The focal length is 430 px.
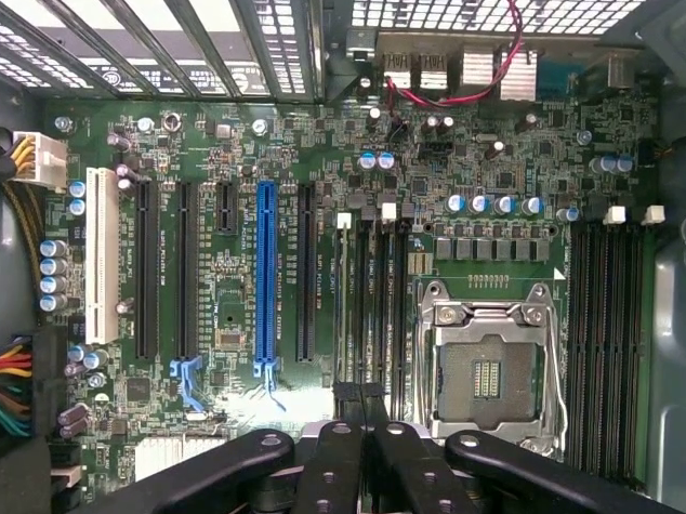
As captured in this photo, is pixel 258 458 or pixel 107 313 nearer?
pixel 258 458

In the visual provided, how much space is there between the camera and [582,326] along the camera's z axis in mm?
228

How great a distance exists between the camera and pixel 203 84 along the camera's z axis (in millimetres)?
204

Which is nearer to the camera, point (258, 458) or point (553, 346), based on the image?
point (258, 458)

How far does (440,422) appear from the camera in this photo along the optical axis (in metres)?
0.222

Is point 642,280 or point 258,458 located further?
point 642,280

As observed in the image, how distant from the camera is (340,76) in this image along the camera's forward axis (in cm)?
22.1

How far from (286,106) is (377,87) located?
0.158ft

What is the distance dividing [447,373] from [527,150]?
0.126 m

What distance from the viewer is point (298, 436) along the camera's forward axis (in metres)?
0.223

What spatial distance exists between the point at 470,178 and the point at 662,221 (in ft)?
0.317

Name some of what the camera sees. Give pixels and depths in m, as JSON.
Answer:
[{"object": "empty processor socket", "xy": [486, 372], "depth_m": 0.225}, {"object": "motherboard", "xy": [235, 278], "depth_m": 0.223}]

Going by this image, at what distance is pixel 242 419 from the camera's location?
22.3 cm

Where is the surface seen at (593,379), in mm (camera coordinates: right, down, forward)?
(134, 66, 226)

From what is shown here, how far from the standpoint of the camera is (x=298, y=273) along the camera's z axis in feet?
0.728

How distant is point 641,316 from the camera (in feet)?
0.749

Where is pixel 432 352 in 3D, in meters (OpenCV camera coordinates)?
(0.047, 0.050, 0.223)

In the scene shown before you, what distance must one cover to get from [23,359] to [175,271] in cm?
7.8
